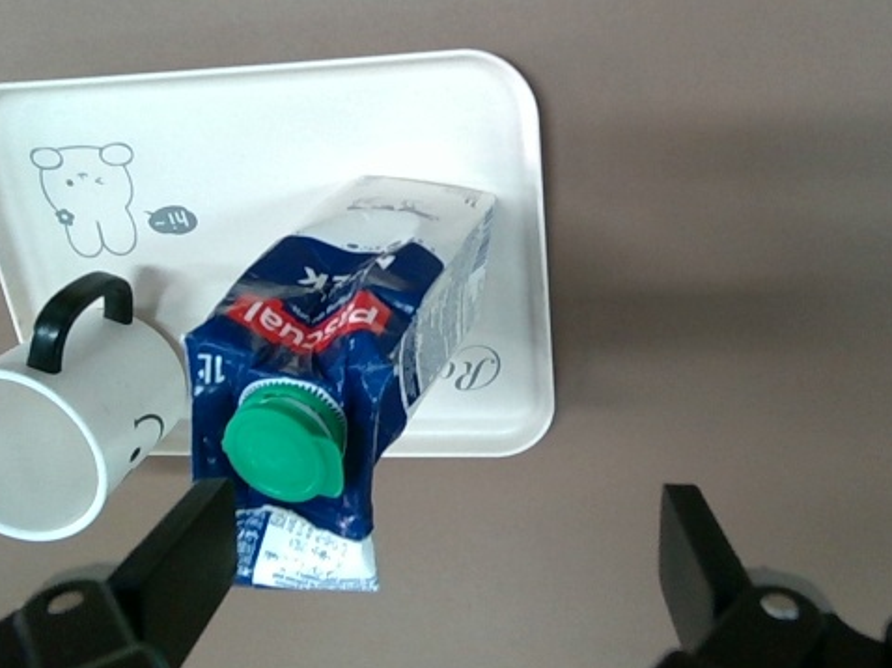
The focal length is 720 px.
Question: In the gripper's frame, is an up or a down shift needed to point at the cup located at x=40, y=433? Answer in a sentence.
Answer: The gripper should go down.

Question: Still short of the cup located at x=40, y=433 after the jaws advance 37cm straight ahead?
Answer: no

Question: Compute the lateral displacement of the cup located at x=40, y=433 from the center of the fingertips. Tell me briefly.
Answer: Close to 23.7cm left.

